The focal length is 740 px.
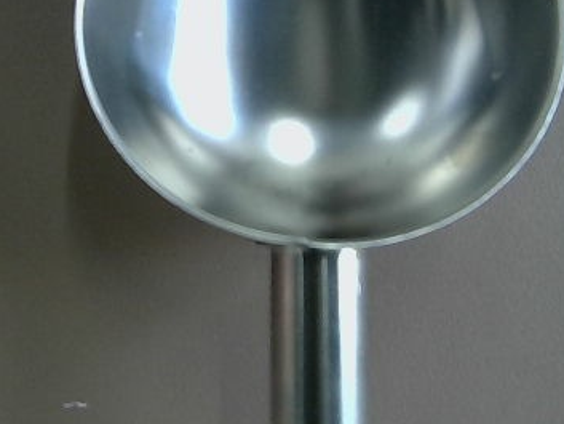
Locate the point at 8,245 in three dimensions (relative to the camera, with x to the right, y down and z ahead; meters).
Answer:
(-0.070, 0.009, 0.186)

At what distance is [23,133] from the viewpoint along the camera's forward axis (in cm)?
18.5

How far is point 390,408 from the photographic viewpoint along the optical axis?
0.640ft

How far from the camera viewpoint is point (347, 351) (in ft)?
0.582

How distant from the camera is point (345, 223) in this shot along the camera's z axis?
0.495 feet

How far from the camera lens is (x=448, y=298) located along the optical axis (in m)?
0.194

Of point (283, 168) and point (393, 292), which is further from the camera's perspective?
point (393, 292)

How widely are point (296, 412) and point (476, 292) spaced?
0.056 m

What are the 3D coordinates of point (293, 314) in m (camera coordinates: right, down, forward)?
(0.002, 0.023, 0.171)

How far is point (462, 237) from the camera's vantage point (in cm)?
19.4

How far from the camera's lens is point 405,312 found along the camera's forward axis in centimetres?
19.4

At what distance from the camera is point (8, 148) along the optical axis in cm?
18.5

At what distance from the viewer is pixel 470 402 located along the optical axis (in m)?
0.196

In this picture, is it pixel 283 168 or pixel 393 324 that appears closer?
pixel 283 168

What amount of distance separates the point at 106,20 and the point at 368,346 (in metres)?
0.104

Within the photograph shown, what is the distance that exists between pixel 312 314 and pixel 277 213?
0.104 ft

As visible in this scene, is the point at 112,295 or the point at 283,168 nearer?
the point at 283,168

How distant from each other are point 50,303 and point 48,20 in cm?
7.3

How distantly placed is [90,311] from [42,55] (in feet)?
0.220

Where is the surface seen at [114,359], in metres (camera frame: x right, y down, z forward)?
(-0.043, 0.038, 0.190)
